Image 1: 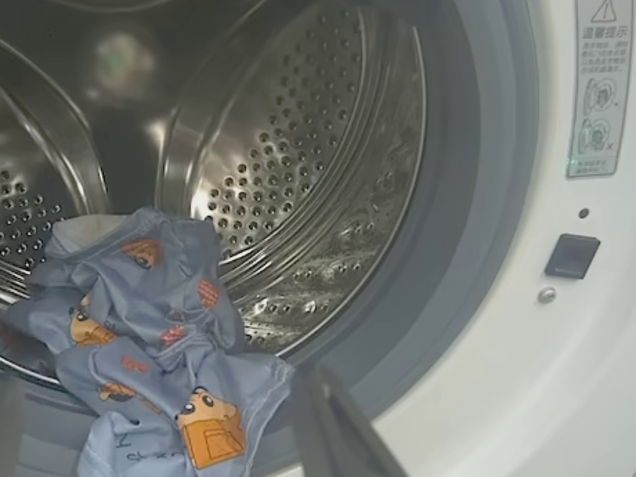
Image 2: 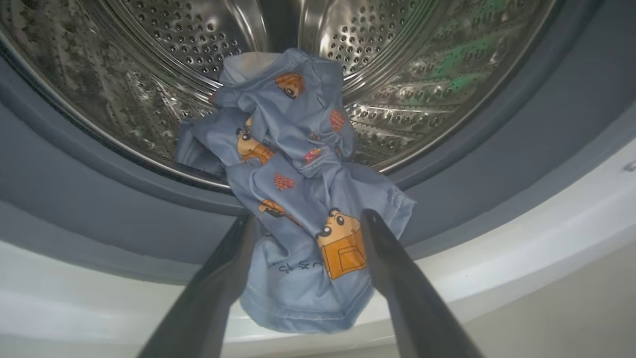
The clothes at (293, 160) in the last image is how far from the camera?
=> Close to 23.0 centimetres.
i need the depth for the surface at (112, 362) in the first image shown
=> Roughly 38.6 centimetres from the viewpoint.
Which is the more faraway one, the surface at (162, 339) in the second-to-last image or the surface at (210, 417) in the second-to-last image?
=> The surface at (162, 339) in the second-to-last image is further.
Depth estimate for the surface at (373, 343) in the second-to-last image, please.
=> Approximately 37.0 centimetres.
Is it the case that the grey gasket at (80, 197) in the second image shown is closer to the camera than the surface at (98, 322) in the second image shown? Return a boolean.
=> true
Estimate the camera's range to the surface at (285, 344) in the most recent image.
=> Somewhere near 24.0 centimetres.
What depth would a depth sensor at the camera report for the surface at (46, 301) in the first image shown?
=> About 42.0 centimetres from the camera.
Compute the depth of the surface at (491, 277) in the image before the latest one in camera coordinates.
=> I'd say 35.0 centimetres.
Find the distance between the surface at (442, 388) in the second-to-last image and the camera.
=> It's 37.8 centimetres away.
